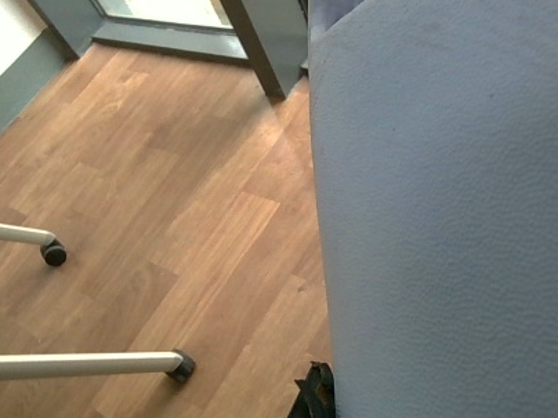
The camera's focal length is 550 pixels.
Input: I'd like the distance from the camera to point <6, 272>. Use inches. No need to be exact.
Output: about 49 inches
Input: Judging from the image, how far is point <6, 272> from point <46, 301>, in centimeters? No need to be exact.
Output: about 18 centimeters
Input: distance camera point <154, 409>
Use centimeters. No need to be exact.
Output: about 89 centimeters
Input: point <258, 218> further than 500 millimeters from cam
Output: yes
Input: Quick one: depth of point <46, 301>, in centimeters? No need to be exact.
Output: about 114 centimeters
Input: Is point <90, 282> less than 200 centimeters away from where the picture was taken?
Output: yes
